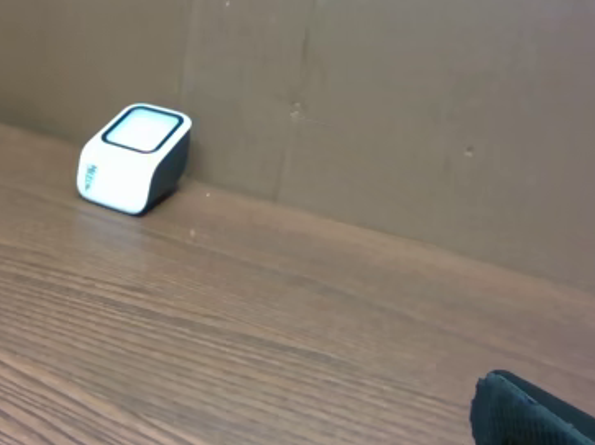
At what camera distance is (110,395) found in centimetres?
33.3

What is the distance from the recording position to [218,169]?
67.9 centimetres

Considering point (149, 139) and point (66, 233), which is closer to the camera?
point (66, 233)

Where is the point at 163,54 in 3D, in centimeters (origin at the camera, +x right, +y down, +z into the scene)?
(-16.9, -21.1, 64.3)

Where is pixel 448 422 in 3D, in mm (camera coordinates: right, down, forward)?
(101, 137, 386)

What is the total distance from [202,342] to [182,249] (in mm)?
140

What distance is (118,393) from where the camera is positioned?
336mm

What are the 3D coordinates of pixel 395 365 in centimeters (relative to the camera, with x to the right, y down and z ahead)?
(7.3, 11.0, 42.8)

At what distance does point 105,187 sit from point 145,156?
55 millimetres

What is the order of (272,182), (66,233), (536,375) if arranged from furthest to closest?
(272,182) → (66,233) → (536,375)

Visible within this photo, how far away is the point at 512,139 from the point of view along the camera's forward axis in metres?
0.58

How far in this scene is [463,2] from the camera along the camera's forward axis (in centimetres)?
53.9

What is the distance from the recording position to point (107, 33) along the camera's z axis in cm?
65.4

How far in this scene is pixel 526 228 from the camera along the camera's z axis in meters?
0.60

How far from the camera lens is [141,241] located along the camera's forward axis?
0.51 meters

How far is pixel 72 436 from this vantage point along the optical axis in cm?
29.9

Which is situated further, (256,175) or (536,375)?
(256,175)

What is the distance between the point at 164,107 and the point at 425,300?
0.39 metres

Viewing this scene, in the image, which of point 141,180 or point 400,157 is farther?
point 400,157

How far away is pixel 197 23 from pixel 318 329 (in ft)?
1.28

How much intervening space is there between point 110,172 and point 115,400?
0.28m

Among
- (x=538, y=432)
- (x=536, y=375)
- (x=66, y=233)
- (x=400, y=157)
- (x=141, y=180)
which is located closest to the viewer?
(x=538, y=432)

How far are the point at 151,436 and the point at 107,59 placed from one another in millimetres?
520
